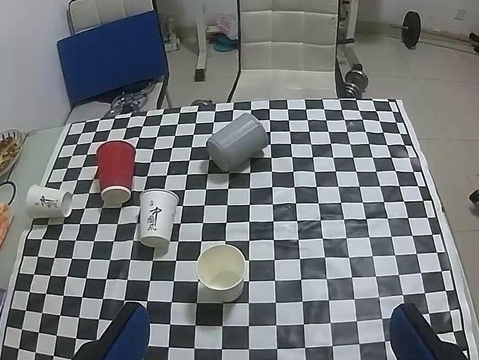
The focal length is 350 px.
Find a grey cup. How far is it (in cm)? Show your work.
Pixel: (238, 150)
Endpoints: (211, 162), (263, 127)
Apparent size = √((263 - 211)² + (162 - 127)²) = 63 px
Physical size ≈ 12.3 cm
Distance = focal length · physical size / apparent size = 350 · 12.3 / 63 = 68.3 cm
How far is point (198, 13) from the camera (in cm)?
197.2
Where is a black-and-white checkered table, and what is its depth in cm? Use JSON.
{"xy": [328, 338], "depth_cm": 52.2}
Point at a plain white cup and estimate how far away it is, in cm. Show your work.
Pixel: (221, 273)
Endpoints: (196, 273), (246, 273)
Apparent size = 246 - 196 = 50 px
Physical size ≈ 7.3 cm
Distance = focal length · physical size / apparent size = 350 · 7.3 / 50 = 51.1 cm
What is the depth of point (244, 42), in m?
1.29
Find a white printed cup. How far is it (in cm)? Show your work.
Pixel: (157, 218)
Endpoints: (154, 248), (160, 188)
Apparent size = √((160 - 154)² + (248 - 188)²) = 60 px
Physical size ≈ 10.4 cm
Distance = focal length · physical size / apparent size = 350 · 10.4 / 60 = 60.7 cm
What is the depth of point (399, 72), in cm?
208.6
